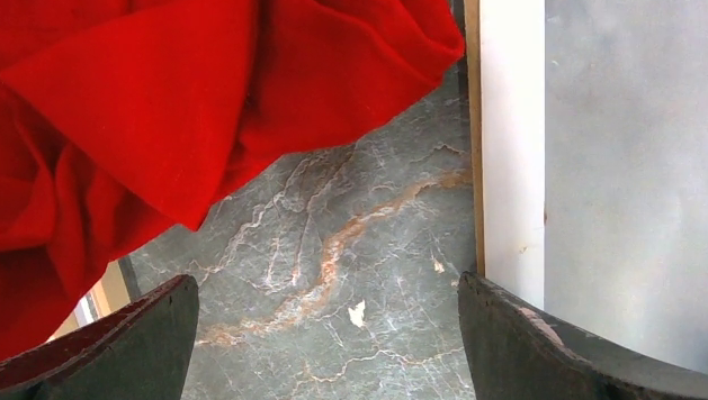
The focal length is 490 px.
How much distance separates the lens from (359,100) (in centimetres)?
13.6

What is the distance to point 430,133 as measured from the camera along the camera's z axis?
148 mm

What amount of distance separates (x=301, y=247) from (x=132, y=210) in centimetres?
6.7

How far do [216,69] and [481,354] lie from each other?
0.111 meters

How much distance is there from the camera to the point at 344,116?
0.457 feet

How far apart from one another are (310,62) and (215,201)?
0.243 ft

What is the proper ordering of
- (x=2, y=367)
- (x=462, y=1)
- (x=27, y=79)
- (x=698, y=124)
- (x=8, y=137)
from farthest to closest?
1. (x=8, y=137)
2. (x=27, y=79)
3. (x=462, y=1)
4. (x=698, y=124)
5. (x=2, y=367)

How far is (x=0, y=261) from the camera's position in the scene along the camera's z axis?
0.156 meters

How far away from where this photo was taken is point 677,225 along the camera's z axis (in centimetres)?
11.9

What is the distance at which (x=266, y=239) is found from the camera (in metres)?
0.190

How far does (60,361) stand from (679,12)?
14.4 cm

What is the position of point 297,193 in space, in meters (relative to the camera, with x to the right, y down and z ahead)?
(-0.021, -0.002, 0.177)

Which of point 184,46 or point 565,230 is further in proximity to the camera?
point 184,46

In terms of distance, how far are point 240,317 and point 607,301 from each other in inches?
5.60

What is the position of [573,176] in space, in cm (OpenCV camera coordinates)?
(5.7, -0.6, 12.9)

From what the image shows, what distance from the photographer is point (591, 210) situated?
0.420 ft

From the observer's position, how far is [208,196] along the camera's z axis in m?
0.164

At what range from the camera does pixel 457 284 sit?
0.153 m

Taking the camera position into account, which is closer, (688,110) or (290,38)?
(688,110)

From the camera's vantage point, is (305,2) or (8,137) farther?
(8,137)

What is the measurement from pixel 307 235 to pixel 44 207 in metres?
0.095

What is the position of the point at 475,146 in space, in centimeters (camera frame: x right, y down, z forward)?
(3.4, -1.5, 13.8)

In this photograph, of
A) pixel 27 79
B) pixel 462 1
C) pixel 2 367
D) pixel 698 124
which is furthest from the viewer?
pixel 27 79
